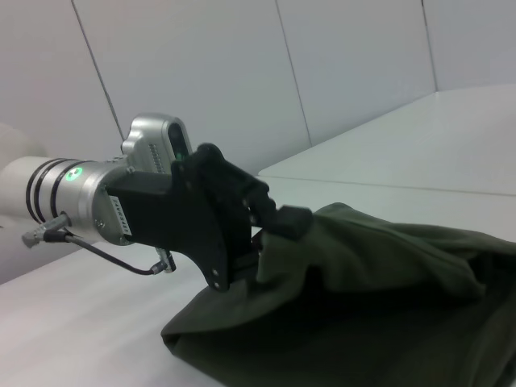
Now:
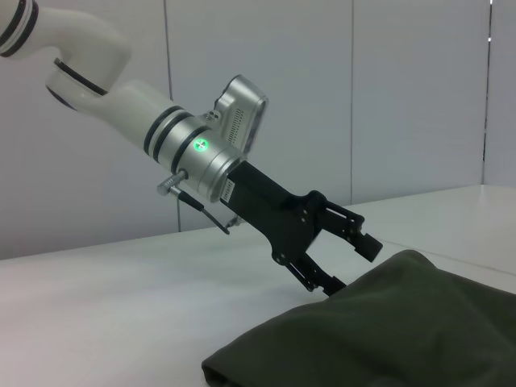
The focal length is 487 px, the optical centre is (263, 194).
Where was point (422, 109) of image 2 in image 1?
[360, 33]
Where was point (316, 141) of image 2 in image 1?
[261, 93]
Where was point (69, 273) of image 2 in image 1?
[48, 286]
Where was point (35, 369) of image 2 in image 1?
out of view
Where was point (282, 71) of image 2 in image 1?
[209, 33]
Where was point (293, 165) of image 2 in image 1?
[245, 123]
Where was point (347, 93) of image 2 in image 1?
[280, 38]
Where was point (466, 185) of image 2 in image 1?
[420, 97]
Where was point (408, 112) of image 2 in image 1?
[346, 40]
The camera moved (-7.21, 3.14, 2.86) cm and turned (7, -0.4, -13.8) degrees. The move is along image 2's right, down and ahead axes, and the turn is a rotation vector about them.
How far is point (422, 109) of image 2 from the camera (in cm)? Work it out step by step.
Same point in image 1: (360, 33)
Lens distortion: small
Without the rotation = (360, 33) rotated by (-7, 0.4, 13.8) degrees = (388, 123)
Shift in x = 388 - 422 = -34 px
Pixels from centre = 388 - 263 = 125 px
Depth = (focal length · move right - pixels from centre · move ahead) / shift = (487 · (-7.21) - 125 · 2.86) / (-34) = (-3511.27 - 357.5) / (-34) = -3868.77 / (-34) = 113.8 cm
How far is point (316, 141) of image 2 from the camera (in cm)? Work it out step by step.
Same point in image 1: (261, 93)
Lens distortion: small
Without the rotation = (261, 93) rotated by (-7, 0.4, 13.8) degrees = (281, 156)
Shift in x = 281 - 316 = -35 px
Pixels from centre = 281 - 263 = 18 px
Depth = (focal length · move right - pixels from centre · move ahead) / shift = (487 · (-7.21) - 18 · 2.86) / (-35) = (-3511.27 - 51.48) / (-35) = -3562.75 / (-35) = 101.8 cm
